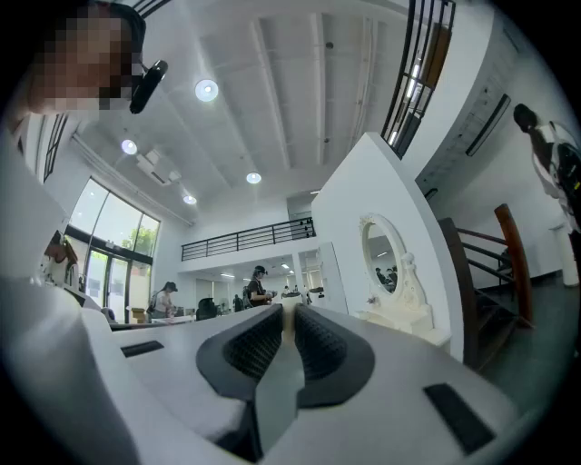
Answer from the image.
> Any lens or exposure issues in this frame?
Strong fisheye distortion with dark corners, and the ceiling lights are blown out.
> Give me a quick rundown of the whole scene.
A wide fisheye view of a bright, white-walled indoor space with a high ceiling, a railed upper level and tall glass doors on the left. Black gripper jaws are in the foreground, and several people are around the room, including one close up at the top left with a blurred face. A white piece with an ornate oval mirror stands right of center, near some stairs with wooden posts.
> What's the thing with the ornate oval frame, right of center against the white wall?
a white vanity mirror
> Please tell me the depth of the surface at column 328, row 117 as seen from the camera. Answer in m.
approximately 4.2 metres
